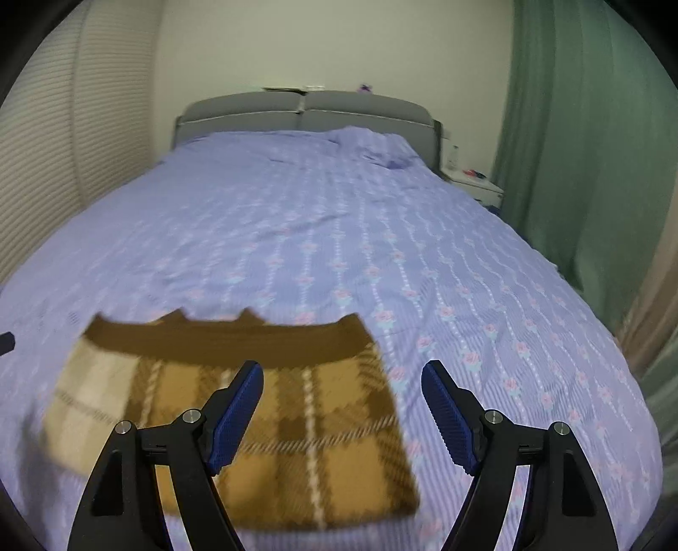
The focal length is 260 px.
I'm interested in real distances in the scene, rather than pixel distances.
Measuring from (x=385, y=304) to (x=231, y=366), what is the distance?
215 mm

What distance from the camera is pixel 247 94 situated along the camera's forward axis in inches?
50.47

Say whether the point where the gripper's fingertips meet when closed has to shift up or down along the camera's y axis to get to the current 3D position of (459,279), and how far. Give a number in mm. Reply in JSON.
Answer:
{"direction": "up", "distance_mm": 55}

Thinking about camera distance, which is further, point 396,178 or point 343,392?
point 396,178

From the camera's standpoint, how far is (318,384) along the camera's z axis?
24.3 cm

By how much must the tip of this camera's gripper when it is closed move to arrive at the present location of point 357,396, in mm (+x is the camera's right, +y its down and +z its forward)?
(11, 60, 96)

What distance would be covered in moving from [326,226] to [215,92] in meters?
1.812

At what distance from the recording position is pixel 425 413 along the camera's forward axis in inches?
9.51

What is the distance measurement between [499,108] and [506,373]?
7.010ft

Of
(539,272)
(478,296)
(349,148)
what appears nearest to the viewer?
(478,296)

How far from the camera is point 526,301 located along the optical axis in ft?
1.305

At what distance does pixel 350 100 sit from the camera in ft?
4.454

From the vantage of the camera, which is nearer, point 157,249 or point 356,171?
point 157,249

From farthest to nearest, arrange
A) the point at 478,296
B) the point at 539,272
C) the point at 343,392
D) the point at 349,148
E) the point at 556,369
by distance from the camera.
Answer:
the point at 349,148 > the point at 539,272 > the point at 478,296 > the point at 556,369 > the point at 343,392

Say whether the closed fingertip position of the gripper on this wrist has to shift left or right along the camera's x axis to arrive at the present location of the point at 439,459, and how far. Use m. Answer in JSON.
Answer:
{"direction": "right", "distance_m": 0.091}

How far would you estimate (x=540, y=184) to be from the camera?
1.167 metres

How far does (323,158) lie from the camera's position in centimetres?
98.8

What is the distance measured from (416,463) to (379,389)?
8.5 centimetres

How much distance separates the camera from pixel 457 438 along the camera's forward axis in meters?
0.071

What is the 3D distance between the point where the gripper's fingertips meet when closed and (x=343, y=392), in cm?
11.8

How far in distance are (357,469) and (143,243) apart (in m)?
0.557

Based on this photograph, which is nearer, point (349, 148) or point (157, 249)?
point (157, 249)

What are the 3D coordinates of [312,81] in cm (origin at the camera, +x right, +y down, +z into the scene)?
(-22.6, -147.4, 139.8)

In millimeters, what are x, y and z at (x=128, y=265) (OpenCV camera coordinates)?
(-404, -48, 363)

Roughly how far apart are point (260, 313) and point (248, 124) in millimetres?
1550

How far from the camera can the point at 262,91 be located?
1.301 meters

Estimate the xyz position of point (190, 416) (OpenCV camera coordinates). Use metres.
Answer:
(-0.050, 0.041, 0.068)
